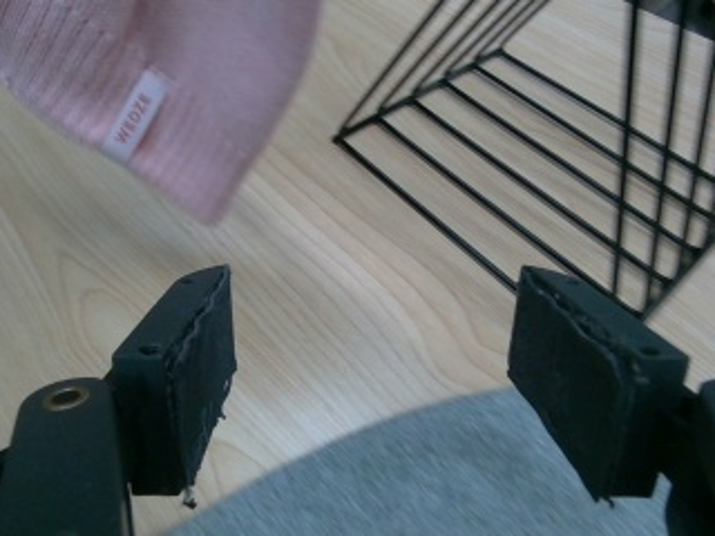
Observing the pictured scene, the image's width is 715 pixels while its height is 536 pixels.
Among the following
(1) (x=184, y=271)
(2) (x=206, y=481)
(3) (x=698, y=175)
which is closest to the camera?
(2) (x=206, y=481)

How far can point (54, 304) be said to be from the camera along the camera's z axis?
0.222 m

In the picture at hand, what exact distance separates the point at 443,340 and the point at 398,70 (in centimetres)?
20.8

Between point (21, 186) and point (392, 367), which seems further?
point (21, 186)

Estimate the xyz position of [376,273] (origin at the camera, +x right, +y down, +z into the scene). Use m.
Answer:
(0.009, 0.003, 0.247)

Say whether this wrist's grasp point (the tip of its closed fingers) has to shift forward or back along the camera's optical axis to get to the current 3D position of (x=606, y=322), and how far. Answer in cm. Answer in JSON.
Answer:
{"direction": "back", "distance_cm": 3.4}

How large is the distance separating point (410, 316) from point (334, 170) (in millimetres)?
102

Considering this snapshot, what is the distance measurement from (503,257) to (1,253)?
0.258 meters

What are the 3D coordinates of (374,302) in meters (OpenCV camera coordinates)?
(0.008, 0.017, 0.237)

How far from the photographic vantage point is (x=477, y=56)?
0.354 m

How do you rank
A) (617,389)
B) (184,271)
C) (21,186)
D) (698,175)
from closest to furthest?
(617,389) → (184,271) → (21,186) → (698,175)

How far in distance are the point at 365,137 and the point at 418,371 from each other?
15.4 centimetres

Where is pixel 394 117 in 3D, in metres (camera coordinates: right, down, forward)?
(0.023, -0.097, 0.314)

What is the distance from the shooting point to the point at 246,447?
195 mm

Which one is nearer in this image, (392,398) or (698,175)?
(392,398)

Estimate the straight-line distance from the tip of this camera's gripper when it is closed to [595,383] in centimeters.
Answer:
5.1

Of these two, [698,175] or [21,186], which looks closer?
[21,186]

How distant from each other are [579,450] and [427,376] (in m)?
0.140

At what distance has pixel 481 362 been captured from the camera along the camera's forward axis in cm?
22.5

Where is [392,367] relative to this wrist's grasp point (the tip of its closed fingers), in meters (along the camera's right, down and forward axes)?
(0.012, 0.038, 0.107)

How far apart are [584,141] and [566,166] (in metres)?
0.029

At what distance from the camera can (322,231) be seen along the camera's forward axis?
0.259 m

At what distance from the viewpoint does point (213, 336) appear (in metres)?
0.086

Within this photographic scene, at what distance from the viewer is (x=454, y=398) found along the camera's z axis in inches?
8.00

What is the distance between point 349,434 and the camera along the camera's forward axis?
194 millimetres

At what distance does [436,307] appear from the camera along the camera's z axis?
0.784 feet

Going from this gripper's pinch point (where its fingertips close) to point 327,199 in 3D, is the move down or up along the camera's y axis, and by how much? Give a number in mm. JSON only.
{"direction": "up", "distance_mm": 45}
